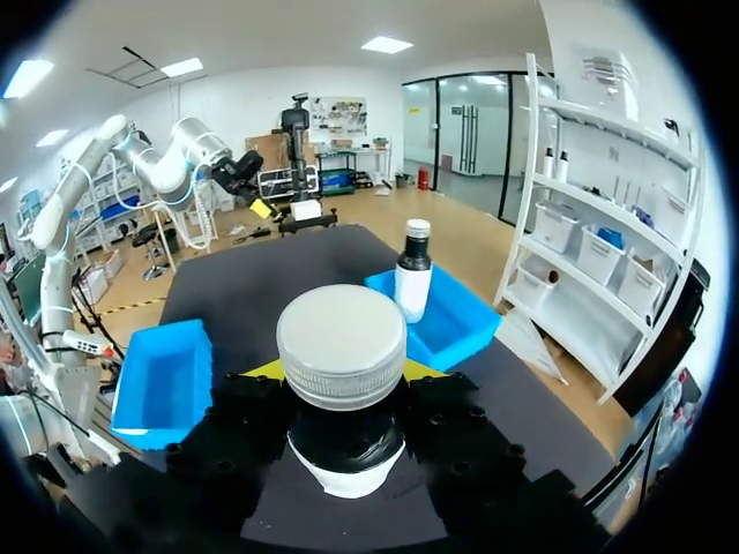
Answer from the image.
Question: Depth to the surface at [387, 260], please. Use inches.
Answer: 27.2 inches

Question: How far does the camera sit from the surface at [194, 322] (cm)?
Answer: 35.9 centimeters

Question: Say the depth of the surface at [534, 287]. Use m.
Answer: 1.248 meters

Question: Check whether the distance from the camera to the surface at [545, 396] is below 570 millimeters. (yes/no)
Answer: yes

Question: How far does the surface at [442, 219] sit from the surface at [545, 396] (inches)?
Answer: 120.9 inches

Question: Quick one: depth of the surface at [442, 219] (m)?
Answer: 3.102 meters

